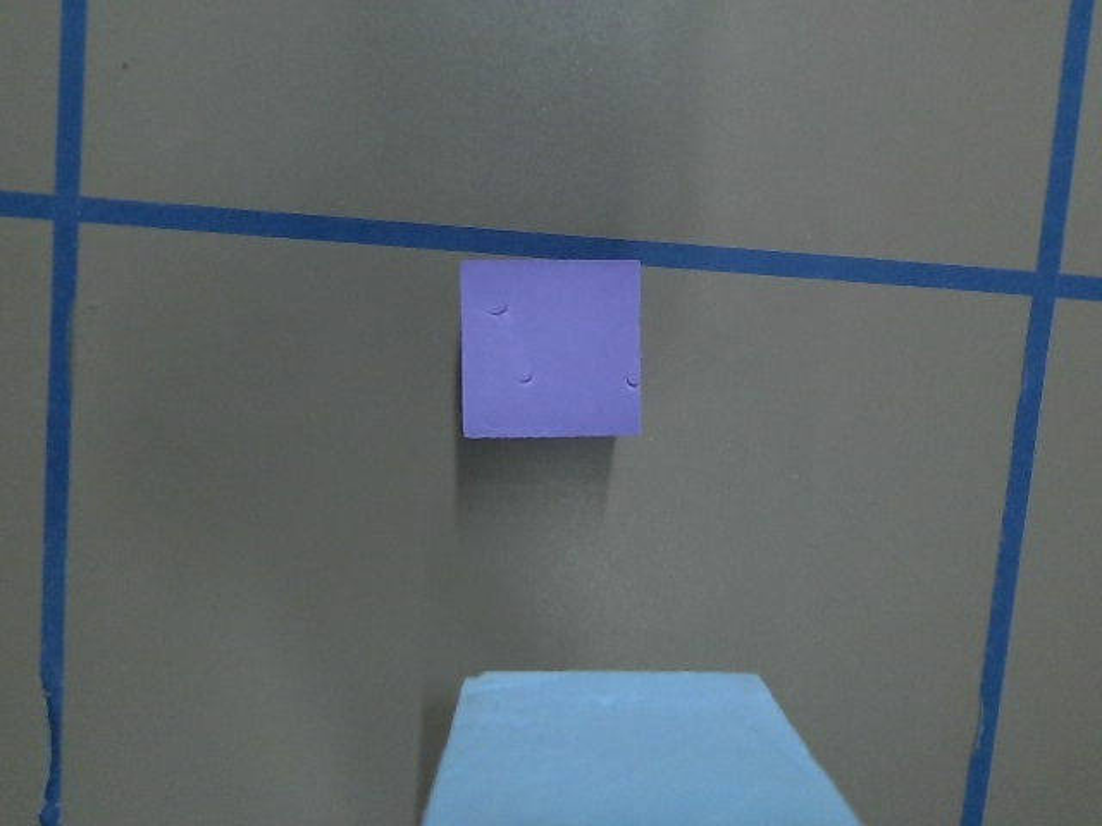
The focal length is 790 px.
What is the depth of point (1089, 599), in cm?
36.4
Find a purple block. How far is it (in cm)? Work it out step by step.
Pixel: (548, 326)
Endpoints: (462, 348), (639, 348)
Size in the image = 639 - 462 = 177 px
Actual size: about 6.3 cm
Depth = focal length * actual size / size in the image = 790 * 6.3 / 177 = 28.1 cm
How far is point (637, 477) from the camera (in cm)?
34.7
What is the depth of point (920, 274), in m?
0.343
